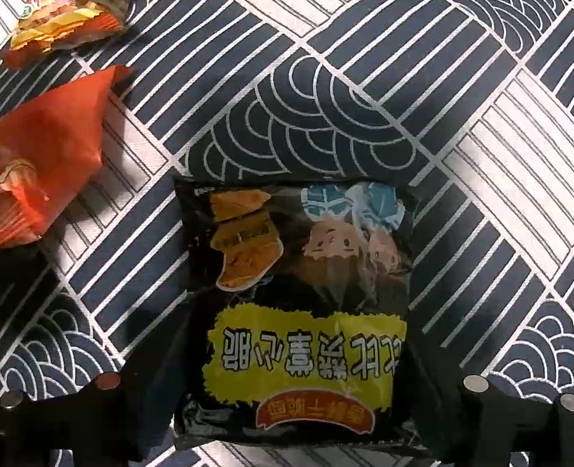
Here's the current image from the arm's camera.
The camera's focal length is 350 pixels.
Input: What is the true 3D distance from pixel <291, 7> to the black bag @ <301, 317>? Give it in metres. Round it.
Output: about 0.13 metres
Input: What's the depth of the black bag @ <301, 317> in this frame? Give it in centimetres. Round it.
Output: about 9 centimetres
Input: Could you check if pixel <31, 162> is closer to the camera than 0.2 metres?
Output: yes
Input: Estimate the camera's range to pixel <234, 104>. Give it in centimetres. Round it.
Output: about 13 centimetres
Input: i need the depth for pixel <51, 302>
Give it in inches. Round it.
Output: about 5 inches
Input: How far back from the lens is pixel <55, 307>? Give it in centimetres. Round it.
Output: about 13 centimetres
